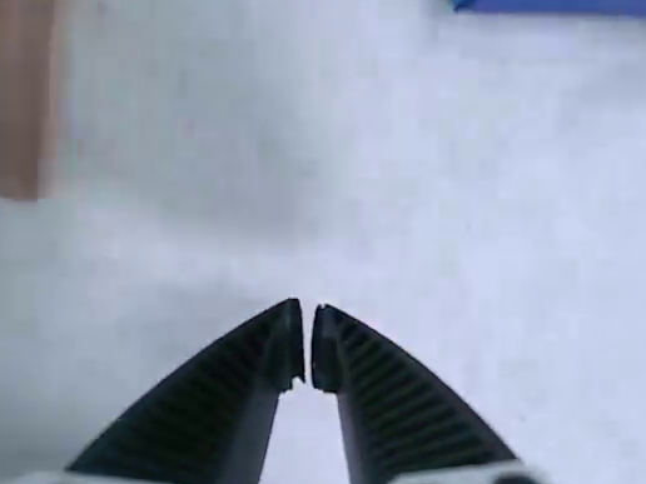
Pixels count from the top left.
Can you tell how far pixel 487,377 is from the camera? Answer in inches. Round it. ~6 in
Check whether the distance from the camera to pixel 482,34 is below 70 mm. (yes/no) no
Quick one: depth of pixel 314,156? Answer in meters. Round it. ~0.14 m
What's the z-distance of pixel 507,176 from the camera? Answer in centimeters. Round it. ~14 cm
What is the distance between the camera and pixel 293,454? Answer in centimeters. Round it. ~17 cm
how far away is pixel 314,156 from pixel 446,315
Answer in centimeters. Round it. ~6 cm
